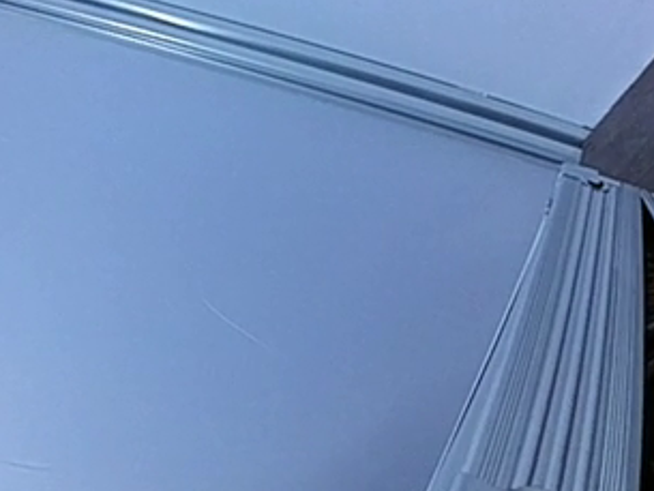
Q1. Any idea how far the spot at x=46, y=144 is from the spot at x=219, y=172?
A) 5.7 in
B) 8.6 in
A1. A

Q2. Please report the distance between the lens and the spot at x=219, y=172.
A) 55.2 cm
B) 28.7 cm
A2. A

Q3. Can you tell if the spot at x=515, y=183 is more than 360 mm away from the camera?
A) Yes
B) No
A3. A

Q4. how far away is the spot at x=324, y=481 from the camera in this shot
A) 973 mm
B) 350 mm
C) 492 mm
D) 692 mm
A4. C

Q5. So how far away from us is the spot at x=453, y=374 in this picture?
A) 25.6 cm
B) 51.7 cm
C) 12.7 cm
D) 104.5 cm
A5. B

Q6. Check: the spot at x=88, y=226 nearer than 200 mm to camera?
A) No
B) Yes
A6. A

